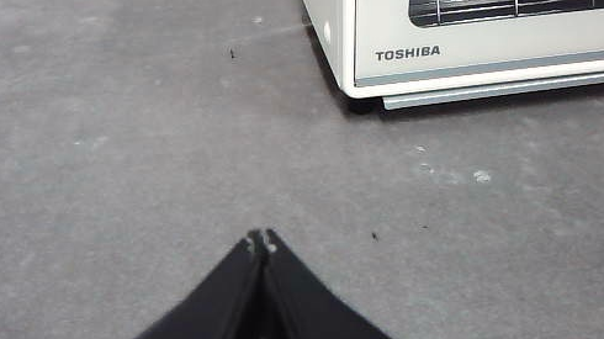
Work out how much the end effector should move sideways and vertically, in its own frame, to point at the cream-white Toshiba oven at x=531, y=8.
right 16.8 centimetres, up 2.3 centimetres
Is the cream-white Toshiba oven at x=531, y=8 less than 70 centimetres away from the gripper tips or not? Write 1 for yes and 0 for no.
1
